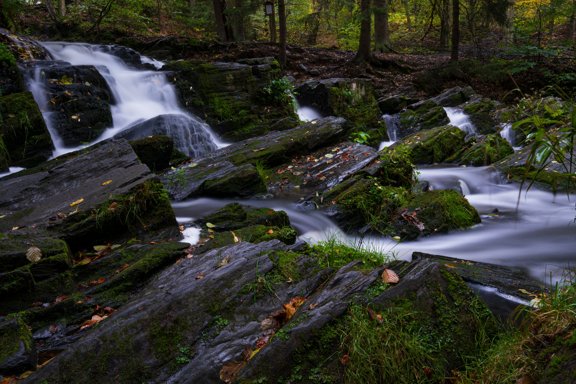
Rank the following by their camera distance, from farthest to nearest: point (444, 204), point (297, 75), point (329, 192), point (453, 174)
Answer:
point (297, 75)
point (453, 174)
point (329, 192)
point (444, 204)

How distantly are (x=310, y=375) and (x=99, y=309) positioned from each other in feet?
7.07

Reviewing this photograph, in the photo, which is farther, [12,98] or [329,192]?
[12,98]

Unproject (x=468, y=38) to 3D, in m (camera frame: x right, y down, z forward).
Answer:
(12.45, -10.59, 24.52)

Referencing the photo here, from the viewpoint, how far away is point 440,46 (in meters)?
22.6

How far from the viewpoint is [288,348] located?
2.29 m

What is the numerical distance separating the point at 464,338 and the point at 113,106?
10.6 m

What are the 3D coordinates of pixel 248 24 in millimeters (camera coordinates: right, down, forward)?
(-2064, -8848, 19061)

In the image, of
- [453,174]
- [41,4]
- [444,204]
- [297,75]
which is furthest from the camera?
[41,4]

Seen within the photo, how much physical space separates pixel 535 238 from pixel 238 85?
30.1 feet

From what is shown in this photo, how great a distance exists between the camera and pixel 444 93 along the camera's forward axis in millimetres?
13444

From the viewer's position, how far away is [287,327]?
2468mm

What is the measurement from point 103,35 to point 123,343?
16.4m

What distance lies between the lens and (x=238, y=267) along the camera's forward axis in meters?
3.25

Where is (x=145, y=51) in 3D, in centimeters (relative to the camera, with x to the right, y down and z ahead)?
(-590, -585, 1520)

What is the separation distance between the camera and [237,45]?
15878mm

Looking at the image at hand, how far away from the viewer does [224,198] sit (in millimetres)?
6872

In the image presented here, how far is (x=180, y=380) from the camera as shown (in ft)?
7.99

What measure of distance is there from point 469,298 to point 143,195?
383cm

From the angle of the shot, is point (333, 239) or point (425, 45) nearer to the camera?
point (333, 239)

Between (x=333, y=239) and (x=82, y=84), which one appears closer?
(x=333, y=239)

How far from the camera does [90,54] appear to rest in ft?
43.1

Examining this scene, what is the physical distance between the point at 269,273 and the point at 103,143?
5.47 metres
